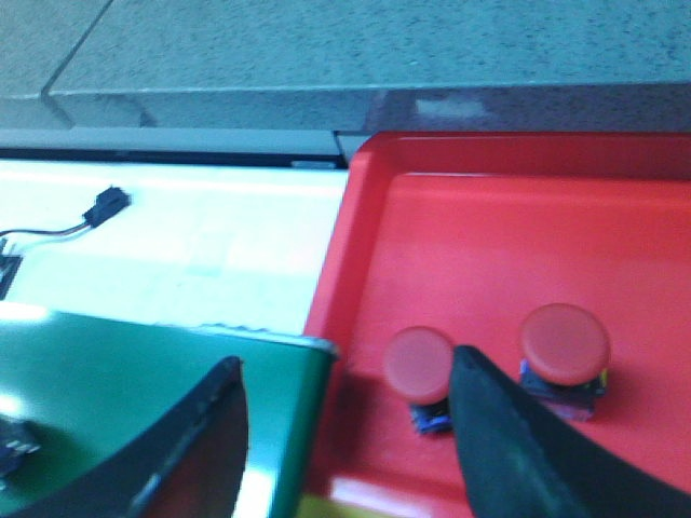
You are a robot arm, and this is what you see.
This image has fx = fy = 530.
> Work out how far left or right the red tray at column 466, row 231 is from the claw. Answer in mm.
Laterally, the red tray at column 466, row 231 lies away from the gripper tips by 82 mm to the right.
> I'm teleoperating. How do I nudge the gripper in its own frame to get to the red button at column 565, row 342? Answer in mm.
The hand-frame displacement from the fingertips to the red button at column 565, row 342 is 96 mm to the right, 53 mm down and 112 mm forward.
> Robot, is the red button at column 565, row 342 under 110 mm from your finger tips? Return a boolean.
False
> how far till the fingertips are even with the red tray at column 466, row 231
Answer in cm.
Looking down the gripper's axis, the fingertips are behind the red tray at column 466, row 231 by 25 cm.
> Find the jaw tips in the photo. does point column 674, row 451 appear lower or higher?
Point column 674, row 451 is lower in the photo.
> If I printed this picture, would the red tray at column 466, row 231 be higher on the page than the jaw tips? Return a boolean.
True.
